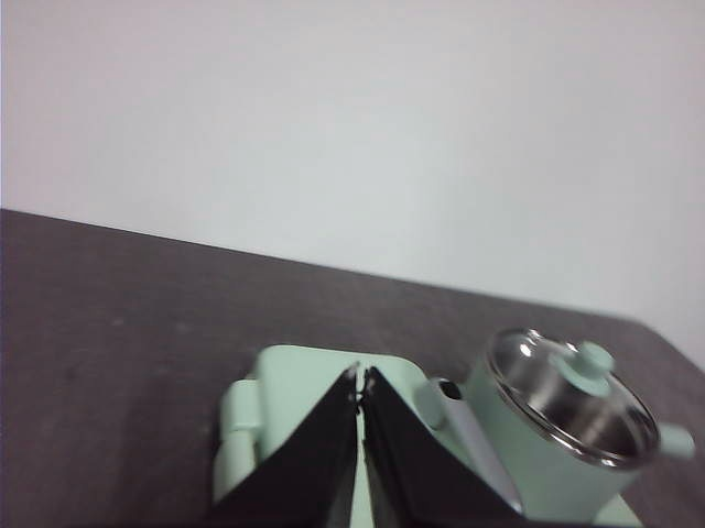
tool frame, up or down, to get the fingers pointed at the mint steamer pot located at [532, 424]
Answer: down
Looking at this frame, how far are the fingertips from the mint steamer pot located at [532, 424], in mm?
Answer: 308 millimetres
